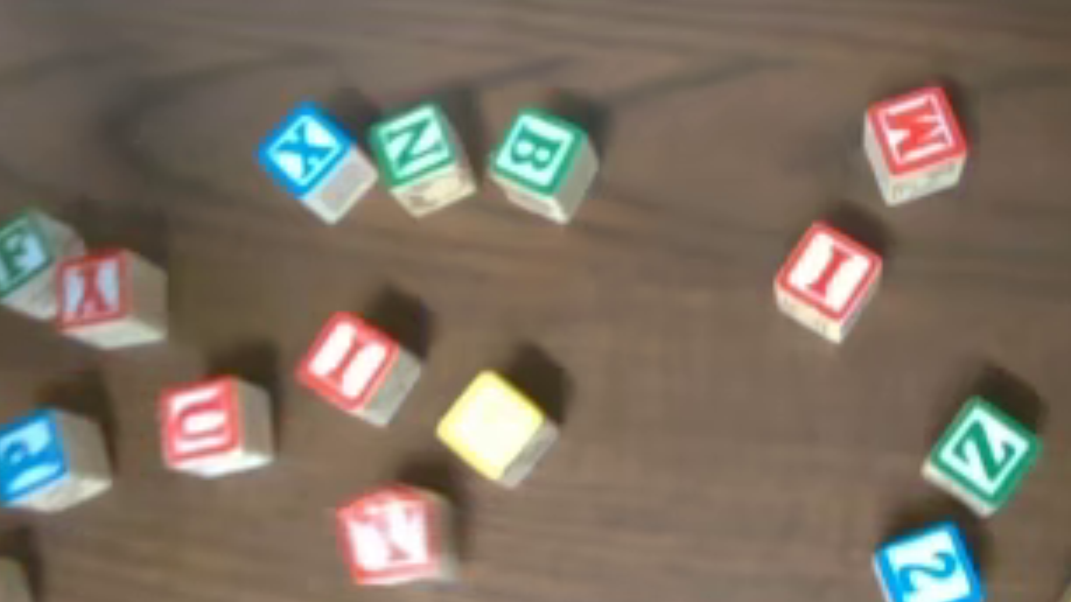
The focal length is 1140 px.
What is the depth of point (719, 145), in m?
0.461
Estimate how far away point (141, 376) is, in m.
0.475
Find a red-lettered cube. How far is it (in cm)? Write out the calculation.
Location: (827, 278)
Opposite edges: (801, 319), (852, 244)
Size in pixels = sqrt((852 - 801)^2 + (319 - 244)^2) = 91 px
Physical size: about 3.3 cm
Distance = focal length * physical size / size in pixels = 1140 * 3.3 / 91 = 41.3 cm
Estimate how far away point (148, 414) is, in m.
0.472
